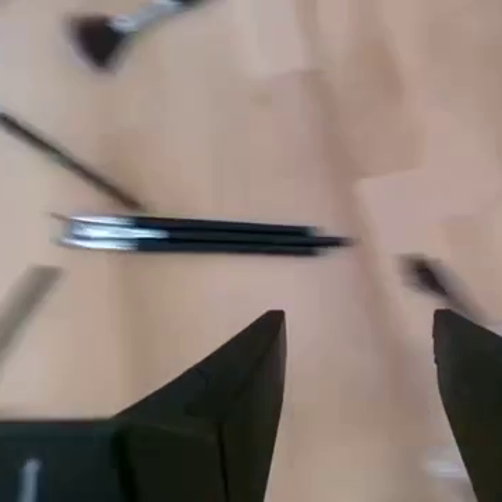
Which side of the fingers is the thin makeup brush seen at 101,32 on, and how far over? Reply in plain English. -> The left/right displacement of the thin makeup brush seen at 101,32 relative to the tool tip is 5.7 in left.
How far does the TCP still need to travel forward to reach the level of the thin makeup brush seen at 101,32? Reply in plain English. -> Ignoring sideways offset, the thin makeup brush seen at 101,32 is ahead of the fingertips along the gripper's pointing direction by 8.1 in.
